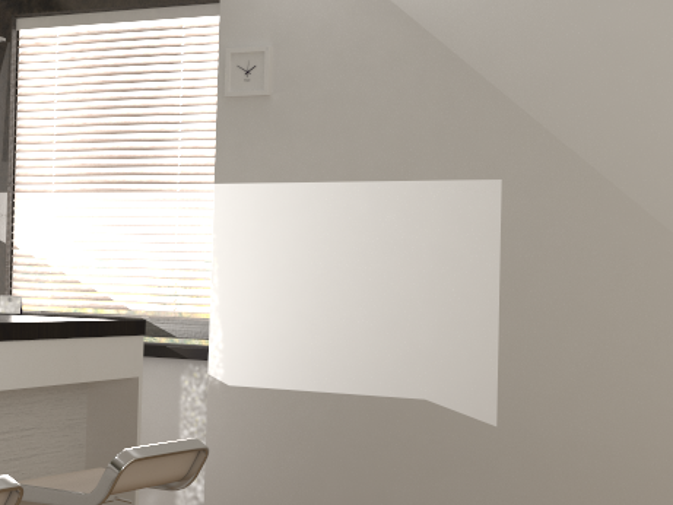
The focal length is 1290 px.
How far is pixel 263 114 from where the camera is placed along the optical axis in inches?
190

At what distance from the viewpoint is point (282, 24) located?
4.81 meters

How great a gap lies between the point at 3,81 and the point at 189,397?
5.50 ft

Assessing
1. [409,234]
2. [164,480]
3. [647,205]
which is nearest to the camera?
[164,480]

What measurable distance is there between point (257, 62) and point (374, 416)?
1372mm

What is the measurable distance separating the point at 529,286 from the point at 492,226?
0.24m

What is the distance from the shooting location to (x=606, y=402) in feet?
14.2

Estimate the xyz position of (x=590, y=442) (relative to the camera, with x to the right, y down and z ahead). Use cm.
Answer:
(84, 63, 434)

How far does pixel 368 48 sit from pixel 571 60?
718 millimetres

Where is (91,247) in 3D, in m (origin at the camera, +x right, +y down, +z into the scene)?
(-1.04, -0.02, 5.43)

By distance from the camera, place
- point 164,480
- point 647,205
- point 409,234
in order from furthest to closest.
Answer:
point 409,234
point 647,205
point 164,480

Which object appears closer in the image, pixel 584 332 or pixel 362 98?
pixel 584 332

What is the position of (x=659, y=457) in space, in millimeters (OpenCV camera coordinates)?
(1037, 665, 4267)

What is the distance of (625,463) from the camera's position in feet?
14.1

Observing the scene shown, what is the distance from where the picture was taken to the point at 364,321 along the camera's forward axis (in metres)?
4.65

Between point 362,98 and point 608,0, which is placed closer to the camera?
point 608,0

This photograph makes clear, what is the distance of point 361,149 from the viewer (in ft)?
15.3

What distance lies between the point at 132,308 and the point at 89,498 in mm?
2292

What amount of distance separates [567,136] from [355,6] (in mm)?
904

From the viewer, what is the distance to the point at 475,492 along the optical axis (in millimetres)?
4478

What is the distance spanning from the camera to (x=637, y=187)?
4.33m

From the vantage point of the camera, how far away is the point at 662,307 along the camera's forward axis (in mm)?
4281

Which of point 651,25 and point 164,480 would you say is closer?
point 164,480
